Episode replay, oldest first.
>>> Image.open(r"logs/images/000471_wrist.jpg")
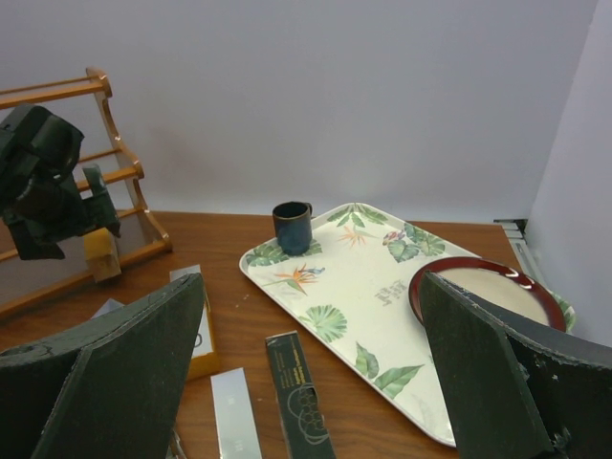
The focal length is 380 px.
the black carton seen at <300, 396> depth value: 39.7 cm
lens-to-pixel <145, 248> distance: 67.7 cm
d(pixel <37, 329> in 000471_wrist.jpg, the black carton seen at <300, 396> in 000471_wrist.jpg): 43.6 cm
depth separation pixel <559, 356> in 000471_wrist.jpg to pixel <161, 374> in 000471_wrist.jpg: 4.1 cm
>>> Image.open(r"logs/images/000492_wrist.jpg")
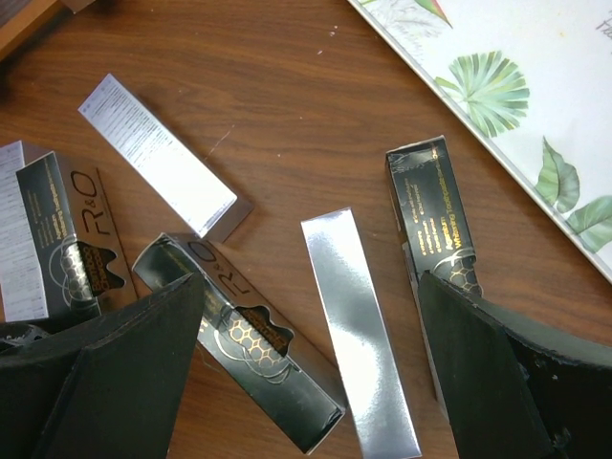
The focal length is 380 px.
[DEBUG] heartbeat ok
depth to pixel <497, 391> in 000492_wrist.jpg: 8.7 cm
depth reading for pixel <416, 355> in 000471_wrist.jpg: 48.0 cm
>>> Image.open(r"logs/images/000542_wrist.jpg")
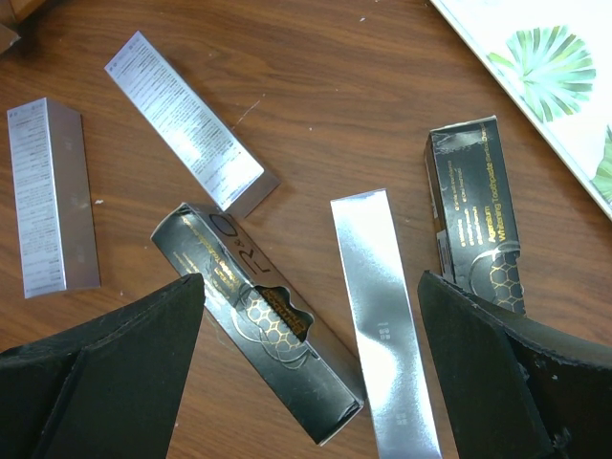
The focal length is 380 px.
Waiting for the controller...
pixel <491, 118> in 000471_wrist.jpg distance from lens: 66.2 cm
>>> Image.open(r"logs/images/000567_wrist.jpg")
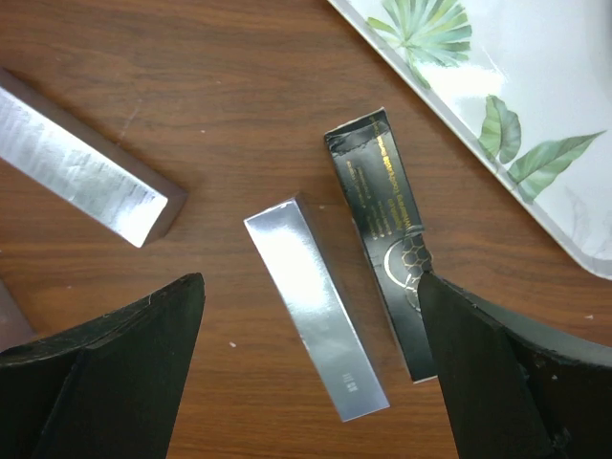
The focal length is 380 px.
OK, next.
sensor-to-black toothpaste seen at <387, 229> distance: 24.4 cm
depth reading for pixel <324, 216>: 29.2 cm
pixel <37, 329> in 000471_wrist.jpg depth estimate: 56.1 cm
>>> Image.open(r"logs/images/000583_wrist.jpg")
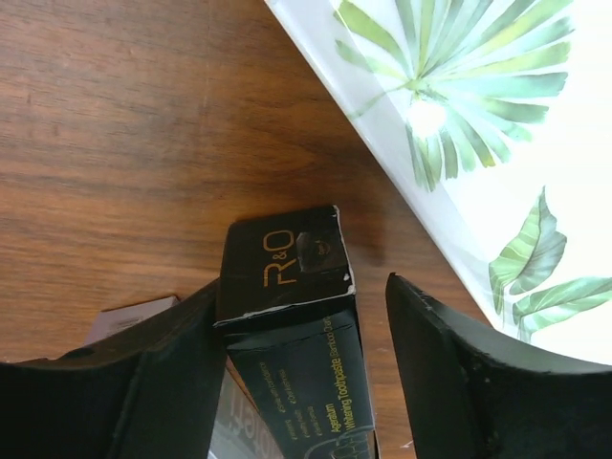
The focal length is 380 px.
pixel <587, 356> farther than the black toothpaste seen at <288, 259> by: 8.7 cm
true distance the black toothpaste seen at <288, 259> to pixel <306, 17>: 6.6 cm
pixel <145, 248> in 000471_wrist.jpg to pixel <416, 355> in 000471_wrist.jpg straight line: 49.5 cm
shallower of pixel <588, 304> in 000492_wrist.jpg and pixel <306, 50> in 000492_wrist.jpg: Pixel <588, 304> in 000492_wrist.jpg
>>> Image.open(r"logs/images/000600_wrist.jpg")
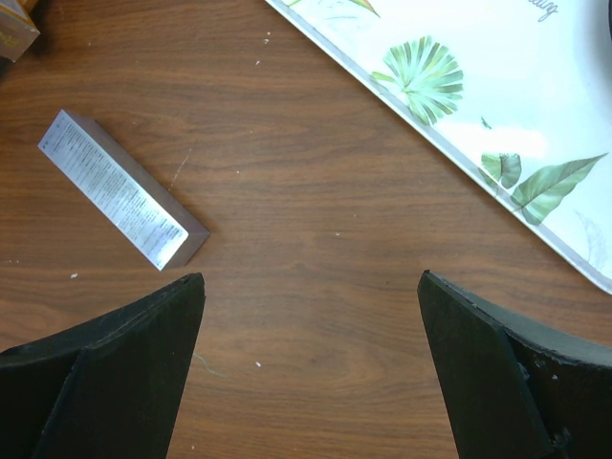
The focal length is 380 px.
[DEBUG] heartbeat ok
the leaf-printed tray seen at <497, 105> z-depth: 28.3 cm
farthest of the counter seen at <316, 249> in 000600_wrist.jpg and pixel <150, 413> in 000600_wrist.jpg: The counter seen at <316, 249> in 000600_wrist.jpg
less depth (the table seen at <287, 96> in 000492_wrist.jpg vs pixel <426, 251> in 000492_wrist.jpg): Pixel <426, 251> in 000492_wrist.jpg
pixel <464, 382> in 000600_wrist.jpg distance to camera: 10.6 cm
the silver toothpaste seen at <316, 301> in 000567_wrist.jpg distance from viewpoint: 26.0 cm
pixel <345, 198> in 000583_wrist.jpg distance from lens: 13.9 cm
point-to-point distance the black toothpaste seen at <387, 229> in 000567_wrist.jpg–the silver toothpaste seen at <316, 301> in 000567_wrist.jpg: 6.9 cm
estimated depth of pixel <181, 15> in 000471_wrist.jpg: 64.4 cm
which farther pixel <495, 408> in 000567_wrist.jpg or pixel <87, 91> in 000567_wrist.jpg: Pixel <87, 91> in 000567_wrist.jpg
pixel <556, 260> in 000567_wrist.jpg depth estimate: 29.0 cm
